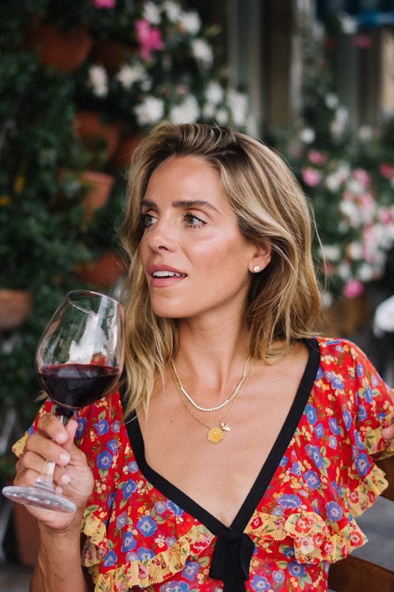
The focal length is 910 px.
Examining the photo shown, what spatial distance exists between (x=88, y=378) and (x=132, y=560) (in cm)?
41

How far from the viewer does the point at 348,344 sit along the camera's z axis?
5.52 feet

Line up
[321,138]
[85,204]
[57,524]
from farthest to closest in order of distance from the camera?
[321,138], [85,204], [57,524]

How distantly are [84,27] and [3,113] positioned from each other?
0.45 meters

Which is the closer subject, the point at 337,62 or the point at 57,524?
the point at 57,524

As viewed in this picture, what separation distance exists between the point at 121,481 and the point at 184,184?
0.54m

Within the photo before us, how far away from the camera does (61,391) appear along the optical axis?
1218mm

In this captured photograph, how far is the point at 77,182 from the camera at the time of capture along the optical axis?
333 centimetres

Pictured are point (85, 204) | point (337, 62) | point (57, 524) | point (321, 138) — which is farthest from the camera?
point (337, 62)

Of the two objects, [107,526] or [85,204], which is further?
[85,204]

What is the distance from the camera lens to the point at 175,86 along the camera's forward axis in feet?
12.9

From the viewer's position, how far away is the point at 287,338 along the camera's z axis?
1.78m

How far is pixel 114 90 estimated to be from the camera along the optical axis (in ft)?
12.2

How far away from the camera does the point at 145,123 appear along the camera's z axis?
374cm

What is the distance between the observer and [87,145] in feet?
11.9

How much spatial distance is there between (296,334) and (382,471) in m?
0.39

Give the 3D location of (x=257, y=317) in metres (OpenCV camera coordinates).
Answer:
(0.12, 0.04, 1.79)

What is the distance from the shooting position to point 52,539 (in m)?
1.42

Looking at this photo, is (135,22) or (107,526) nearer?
(107,526)

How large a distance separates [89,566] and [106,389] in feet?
1.33

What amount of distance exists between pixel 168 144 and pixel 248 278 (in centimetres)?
30

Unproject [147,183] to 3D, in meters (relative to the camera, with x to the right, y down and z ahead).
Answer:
(-0.10, -0.22, 1.77)

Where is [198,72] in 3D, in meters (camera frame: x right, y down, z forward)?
(0.01, -1.03, 4.23)
